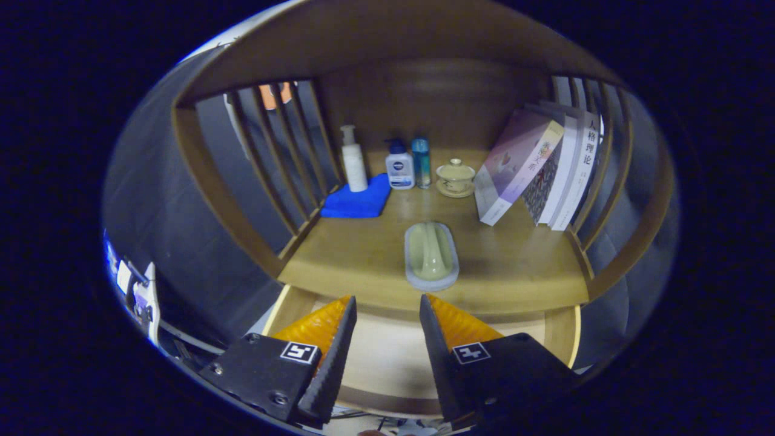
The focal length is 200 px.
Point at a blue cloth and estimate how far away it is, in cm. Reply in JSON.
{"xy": [348, 204], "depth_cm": 39.6}
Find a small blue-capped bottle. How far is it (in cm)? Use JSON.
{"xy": [418, 143], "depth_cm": 37.0}
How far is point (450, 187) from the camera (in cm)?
38.4
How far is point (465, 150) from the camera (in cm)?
39.0
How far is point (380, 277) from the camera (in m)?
0.274
